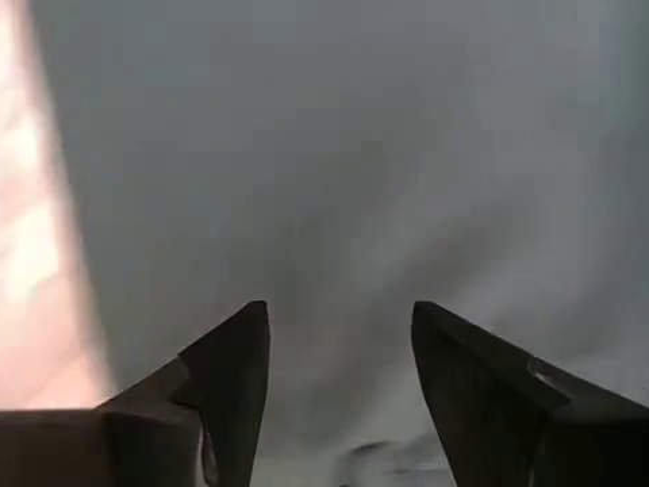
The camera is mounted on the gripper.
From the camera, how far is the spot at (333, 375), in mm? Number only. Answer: 176
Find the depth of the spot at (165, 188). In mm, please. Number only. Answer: 143
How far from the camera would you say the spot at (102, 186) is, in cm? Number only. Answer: 14
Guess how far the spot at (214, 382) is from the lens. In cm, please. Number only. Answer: 7
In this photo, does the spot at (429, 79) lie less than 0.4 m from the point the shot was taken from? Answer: yep
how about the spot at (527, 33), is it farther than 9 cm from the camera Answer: yep
